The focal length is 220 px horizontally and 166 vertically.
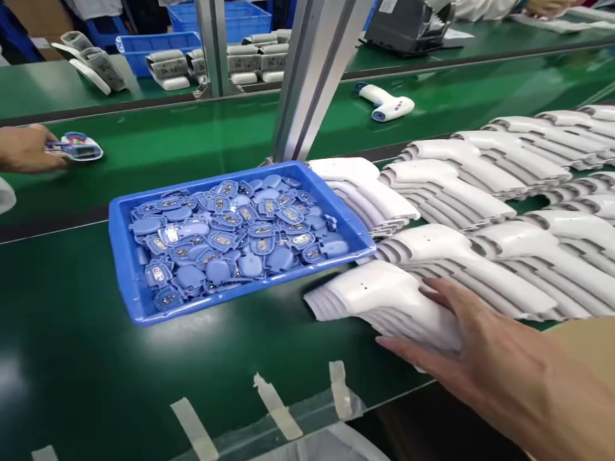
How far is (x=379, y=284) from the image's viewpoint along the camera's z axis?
23.4 centimetres

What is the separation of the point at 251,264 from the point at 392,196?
20.0 centimetres

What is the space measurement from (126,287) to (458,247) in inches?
13.15

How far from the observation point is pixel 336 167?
308 mm

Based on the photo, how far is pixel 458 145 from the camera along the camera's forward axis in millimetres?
385

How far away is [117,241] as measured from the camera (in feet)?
0.57

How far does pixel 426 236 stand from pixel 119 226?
32.4 centimetres

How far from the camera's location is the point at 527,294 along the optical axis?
27.3 centimetres

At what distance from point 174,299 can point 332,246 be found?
176 millimetres

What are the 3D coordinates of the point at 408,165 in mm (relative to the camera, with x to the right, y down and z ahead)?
(127, -117, 335)

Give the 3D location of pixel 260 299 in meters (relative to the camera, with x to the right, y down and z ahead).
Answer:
(-0.080, 0.154, 0.368)

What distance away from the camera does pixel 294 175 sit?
306 mm

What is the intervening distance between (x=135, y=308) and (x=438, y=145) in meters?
0.47

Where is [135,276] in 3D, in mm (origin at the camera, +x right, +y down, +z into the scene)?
(-157, 57, 170)

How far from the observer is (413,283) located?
255 mm

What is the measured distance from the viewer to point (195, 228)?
0.21m

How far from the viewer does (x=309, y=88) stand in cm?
20.4

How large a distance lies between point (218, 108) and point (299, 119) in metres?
0.40
